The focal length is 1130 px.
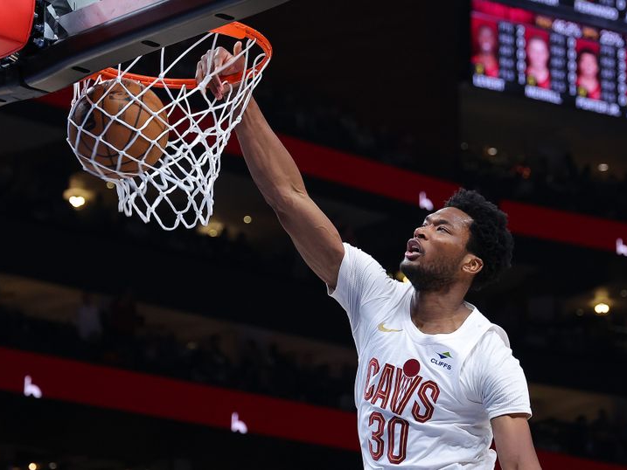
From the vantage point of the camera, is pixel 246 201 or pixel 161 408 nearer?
pixel 161 408

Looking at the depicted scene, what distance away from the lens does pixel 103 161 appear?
3.78 metres

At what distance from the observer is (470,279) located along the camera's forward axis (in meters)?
3.72

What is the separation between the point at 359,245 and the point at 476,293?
2035 mm

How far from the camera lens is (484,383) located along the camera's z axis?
3.41 m

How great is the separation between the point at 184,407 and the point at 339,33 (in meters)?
7.71

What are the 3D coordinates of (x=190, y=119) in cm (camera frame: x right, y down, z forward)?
(-41, -39, 379)

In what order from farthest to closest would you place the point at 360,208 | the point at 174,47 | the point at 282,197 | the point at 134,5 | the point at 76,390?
the point at 360,208, the point at 76,390, the point at 174,47, the point at 282,197, the point at 134,5

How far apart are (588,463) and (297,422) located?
4.29 meters

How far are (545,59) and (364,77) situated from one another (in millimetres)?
4150

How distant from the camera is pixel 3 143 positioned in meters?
16.8

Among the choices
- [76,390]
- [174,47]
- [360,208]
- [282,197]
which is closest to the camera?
[282,197]

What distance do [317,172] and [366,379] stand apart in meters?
12.5

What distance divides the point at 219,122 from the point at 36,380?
939 cm

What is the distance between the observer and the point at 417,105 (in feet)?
64.4

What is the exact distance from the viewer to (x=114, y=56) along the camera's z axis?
318 centimetres

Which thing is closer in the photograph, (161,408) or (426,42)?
(161,408)

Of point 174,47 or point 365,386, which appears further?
point 174,47

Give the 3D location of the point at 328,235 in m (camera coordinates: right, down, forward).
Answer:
(0.05, 0.00, 3.67)

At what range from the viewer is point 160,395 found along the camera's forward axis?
1314cm

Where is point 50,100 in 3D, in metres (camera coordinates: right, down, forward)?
(-3.25, -1.67, 13.88)

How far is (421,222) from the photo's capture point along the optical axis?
57.2 ft

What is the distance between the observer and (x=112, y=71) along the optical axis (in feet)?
12.8
